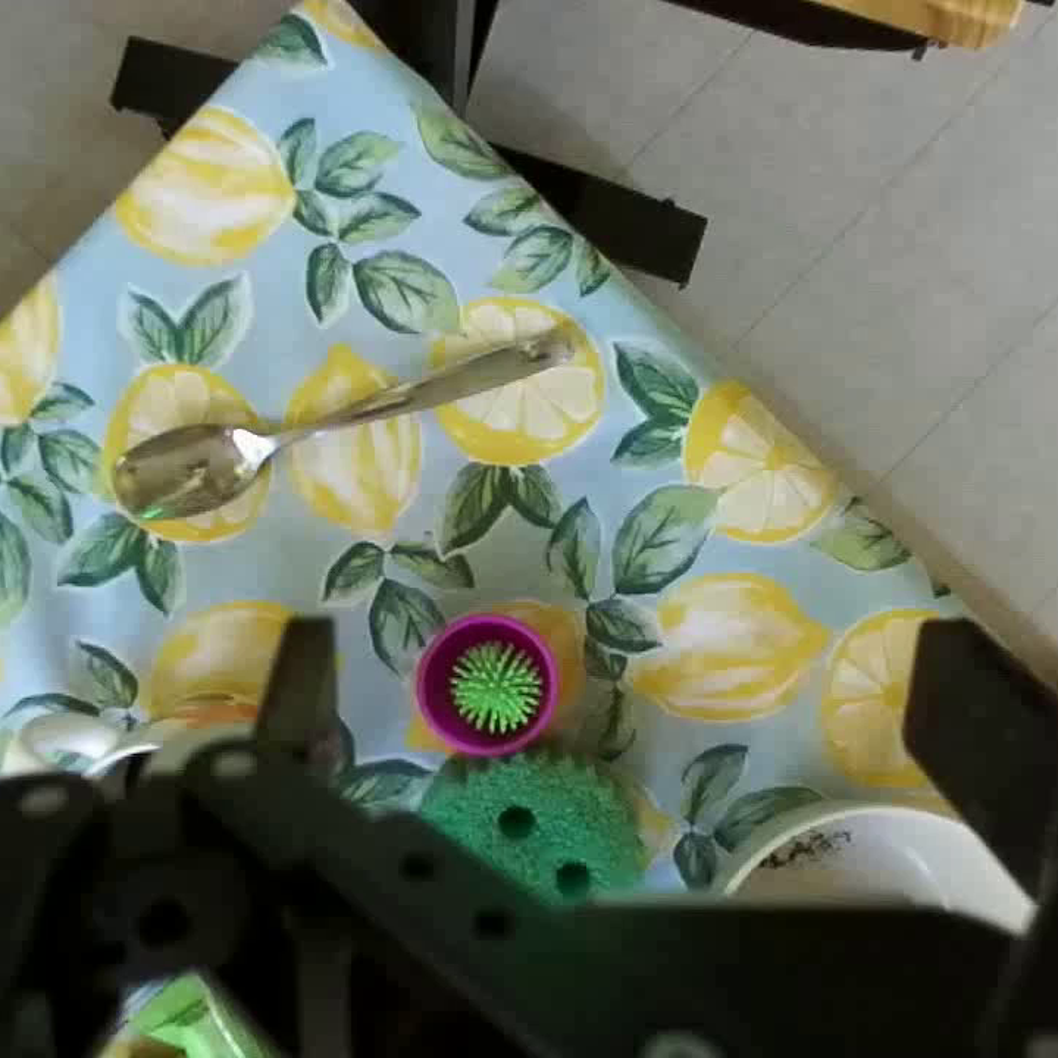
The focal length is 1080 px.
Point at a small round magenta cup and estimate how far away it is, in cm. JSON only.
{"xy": [434, 686], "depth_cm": 46.2}
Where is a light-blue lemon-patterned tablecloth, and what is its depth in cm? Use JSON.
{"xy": [275, 566], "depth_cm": 48.7}
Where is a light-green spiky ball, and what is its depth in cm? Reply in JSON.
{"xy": [497, 686], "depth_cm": 46.0}
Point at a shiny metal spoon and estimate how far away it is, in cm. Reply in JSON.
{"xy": [369, 407], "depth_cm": 47.8}
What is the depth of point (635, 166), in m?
1.238
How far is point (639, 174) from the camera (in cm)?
123.9
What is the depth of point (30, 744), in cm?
49.2
